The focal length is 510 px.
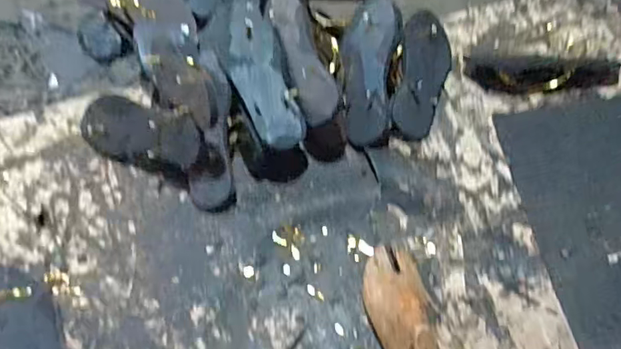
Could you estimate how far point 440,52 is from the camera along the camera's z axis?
860mm

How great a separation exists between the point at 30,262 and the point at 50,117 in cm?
25.7

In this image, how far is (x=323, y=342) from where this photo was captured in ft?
2.109

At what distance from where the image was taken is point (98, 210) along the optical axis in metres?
0.763

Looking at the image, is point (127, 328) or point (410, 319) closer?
point (410, 319)

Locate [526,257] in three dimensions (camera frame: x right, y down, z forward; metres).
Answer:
(0.295, 0.113, 0.686)

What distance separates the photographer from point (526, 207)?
723 millimetres

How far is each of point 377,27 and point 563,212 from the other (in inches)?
15.21

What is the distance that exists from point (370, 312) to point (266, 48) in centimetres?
41.7

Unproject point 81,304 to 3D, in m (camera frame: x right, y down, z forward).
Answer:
(-0.302, 0.173, 0.684)

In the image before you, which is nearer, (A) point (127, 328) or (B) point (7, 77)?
(A) point (127, 328)

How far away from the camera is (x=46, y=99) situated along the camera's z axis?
88.3 cm

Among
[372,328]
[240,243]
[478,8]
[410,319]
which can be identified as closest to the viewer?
[410,319]

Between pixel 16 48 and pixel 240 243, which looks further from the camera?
pixel 16 48

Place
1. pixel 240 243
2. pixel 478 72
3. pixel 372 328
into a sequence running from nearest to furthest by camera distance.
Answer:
pixel 372 328, pixel 240 243, pixel 478 72

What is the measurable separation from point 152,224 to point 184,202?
54mm

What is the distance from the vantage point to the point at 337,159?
31.07 inches

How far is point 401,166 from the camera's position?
2.512 ft

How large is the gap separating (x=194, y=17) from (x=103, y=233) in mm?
404

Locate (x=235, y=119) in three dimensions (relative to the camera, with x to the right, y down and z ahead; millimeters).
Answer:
(-113, -83, 782)

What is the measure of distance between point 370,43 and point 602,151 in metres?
0.387

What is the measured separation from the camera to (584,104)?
2.645ft

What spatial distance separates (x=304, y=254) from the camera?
70.7 centimetres
